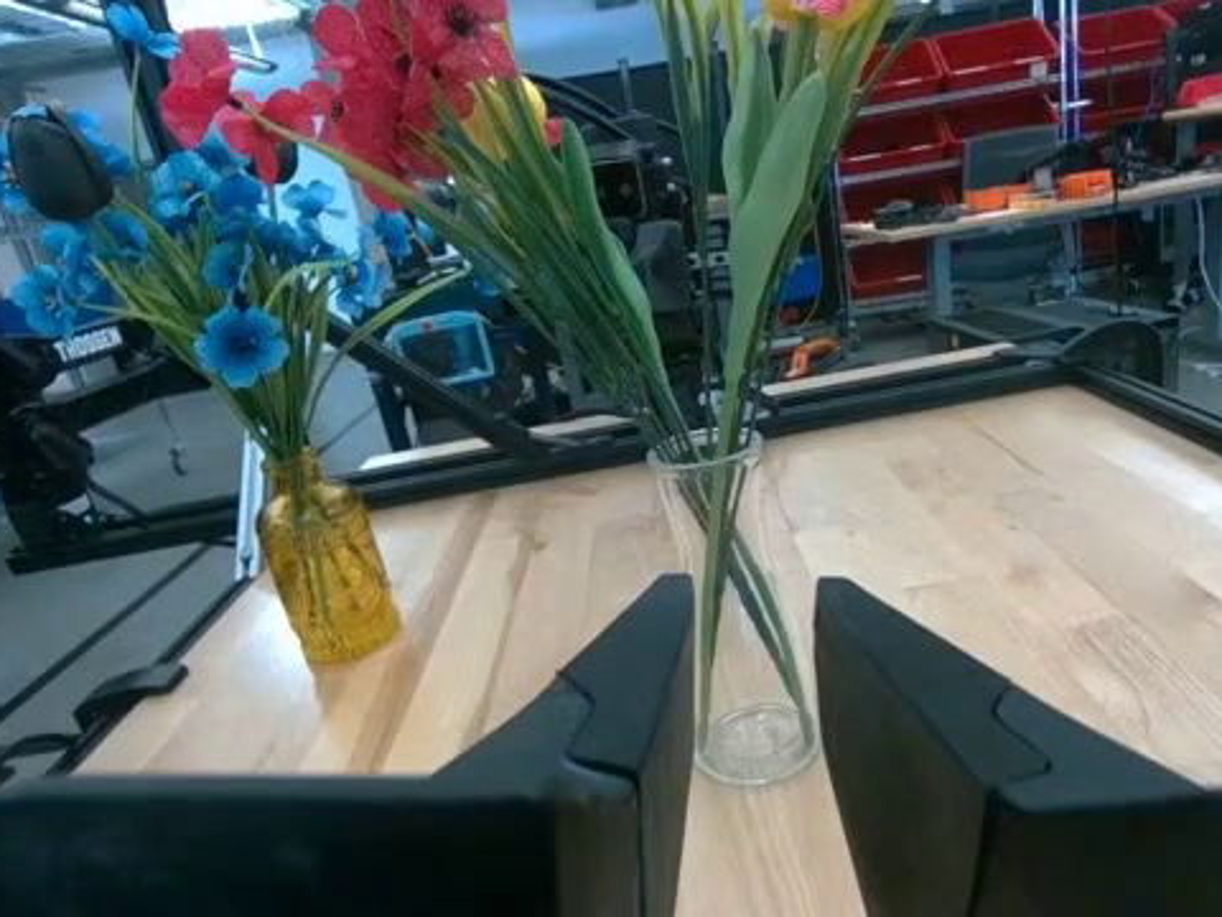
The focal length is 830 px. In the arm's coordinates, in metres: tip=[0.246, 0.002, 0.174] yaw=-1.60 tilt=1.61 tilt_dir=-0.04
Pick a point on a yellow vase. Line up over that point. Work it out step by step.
Yellow vase: pixel (327, 561)
Where the gripper would land: below the picture
Gap right in the picture ~ -0.247 m
Gap up in the picture ~ 0.345 m
Picture right, in the arm's axes = (cos(yaw), sin(yaw)) = (cos(-1.60), sin(-1.60)) = (-0.029, -1.000)
Picture up, in the arm's axes = (-sin(yaw), cos(yaw)) = (1.000, -0.029)
Move = gap right * picture right + gap up * picture up = -0.247 * (-0.029, -1.000) + 0.345 * (1.000, -0.029) = (0.352, 0.237) m
Goal = tip + move = (0.246, 0.002) + (0.352, 0.237) = (0.598, 0.239) m
Distance to move = sqrt(0.352**2 + 0.237**2) = 0.424 m
Already lined up (within 0.02 m)? 0.424 >= 0.02, so no
